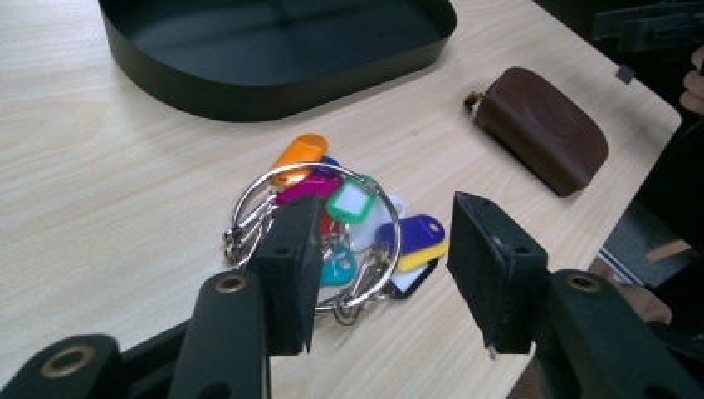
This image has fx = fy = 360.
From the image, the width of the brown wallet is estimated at 100 mm.
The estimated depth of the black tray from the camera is 251 mm.
